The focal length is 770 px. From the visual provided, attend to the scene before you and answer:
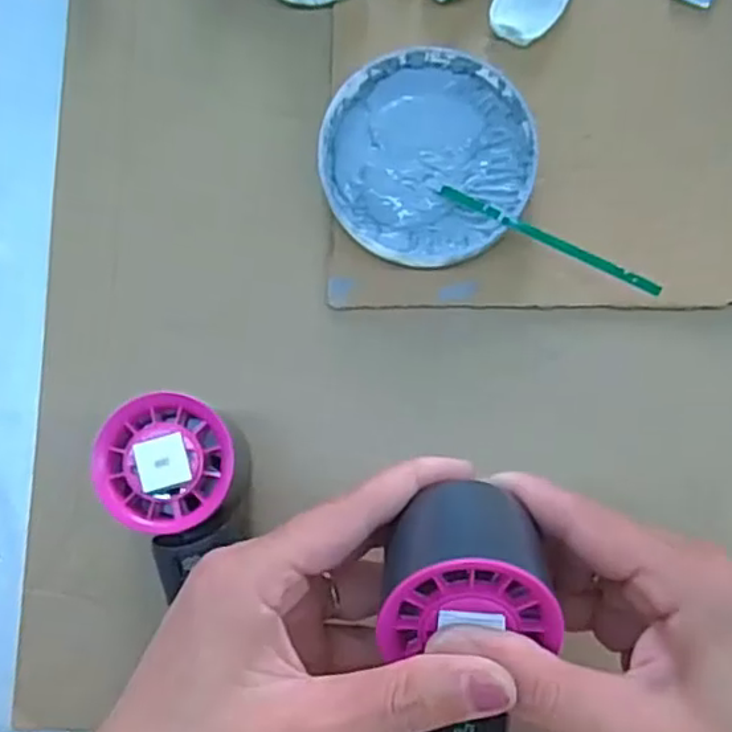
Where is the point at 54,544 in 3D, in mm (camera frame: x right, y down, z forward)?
(-147, 85, 368)

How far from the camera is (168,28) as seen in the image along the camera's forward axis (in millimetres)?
402

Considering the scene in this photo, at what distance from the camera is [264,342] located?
0.38 m

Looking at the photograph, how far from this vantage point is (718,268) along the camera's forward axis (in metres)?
0.36

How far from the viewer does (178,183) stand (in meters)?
0.39

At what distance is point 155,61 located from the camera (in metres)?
0.40

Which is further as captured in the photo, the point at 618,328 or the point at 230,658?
the point at 618,328

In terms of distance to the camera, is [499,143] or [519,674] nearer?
[519,674]

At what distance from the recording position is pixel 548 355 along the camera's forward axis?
36.8 centimetres

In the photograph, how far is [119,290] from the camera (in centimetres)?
38.4

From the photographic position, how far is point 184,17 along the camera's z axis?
0.40 m

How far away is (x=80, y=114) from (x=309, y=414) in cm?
18.9

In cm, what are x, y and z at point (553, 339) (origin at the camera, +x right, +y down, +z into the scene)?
(9.0, -1.2, 36.7)

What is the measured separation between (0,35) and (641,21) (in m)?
0.32

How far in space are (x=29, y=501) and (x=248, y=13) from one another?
26.2 centimetres

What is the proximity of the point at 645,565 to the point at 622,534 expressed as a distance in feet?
0.04

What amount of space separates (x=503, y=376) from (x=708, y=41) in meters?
0.19

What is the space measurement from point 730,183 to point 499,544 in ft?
0.76

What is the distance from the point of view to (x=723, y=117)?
37.6cm

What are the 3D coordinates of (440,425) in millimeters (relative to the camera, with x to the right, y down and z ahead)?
(37, 29, 377)

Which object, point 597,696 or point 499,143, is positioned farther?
point 499,143
